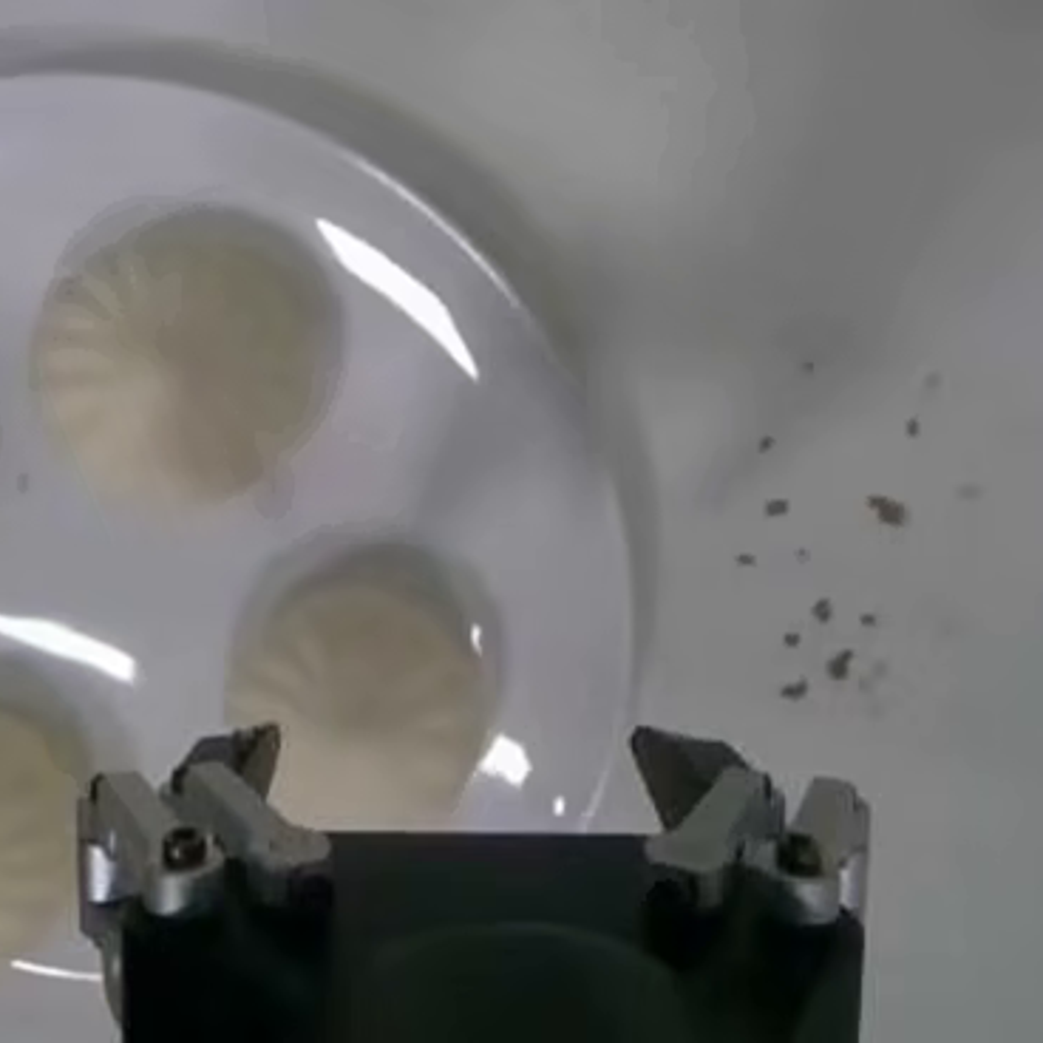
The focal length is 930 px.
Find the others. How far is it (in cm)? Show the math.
Position in the image: (188, 355)
Edge pixels: (32, 357), (338, 357)
Span in pixels = 338 - 32 = 306 px
Physical span ~ 9.1 cm
Distance from the camera = focal length * physical span / span in pixels = 930 * 9.1 / 306 = 27.7 cm
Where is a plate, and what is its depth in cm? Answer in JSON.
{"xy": [593, 483], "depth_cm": 28.6}
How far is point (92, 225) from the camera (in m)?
0.274
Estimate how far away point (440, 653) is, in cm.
30.4
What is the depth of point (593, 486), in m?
0.286
